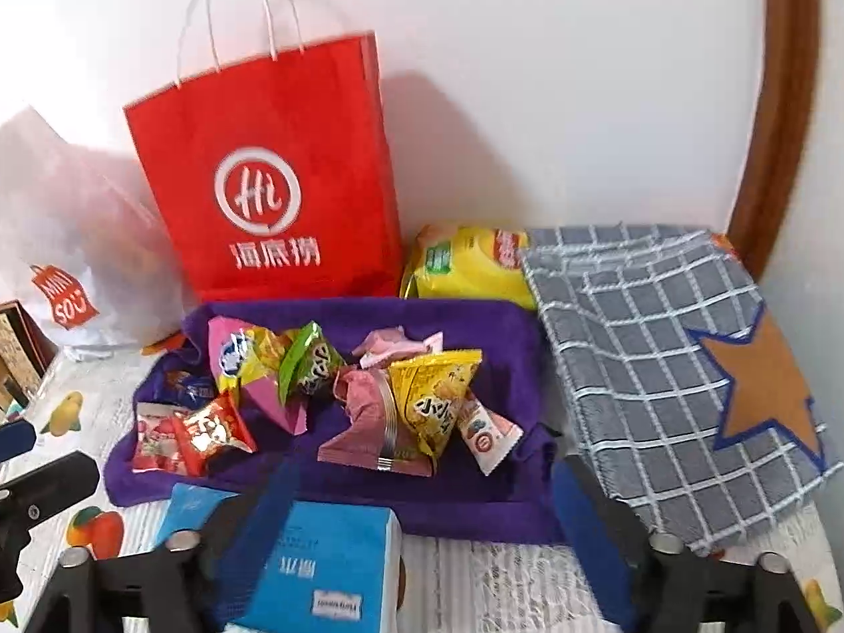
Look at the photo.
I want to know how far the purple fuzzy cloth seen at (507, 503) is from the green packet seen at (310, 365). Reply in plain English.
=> Best guess: 176 mm.
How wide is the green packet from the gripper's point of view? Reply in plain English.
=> Maybe 53 mm.
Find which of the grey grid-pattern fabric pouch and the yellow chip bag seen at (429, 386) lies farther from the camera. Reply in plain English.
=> That would be the grey grid-pattern fabric pouch.
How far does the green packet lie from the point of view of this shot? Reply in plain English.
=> 309 mm or so.
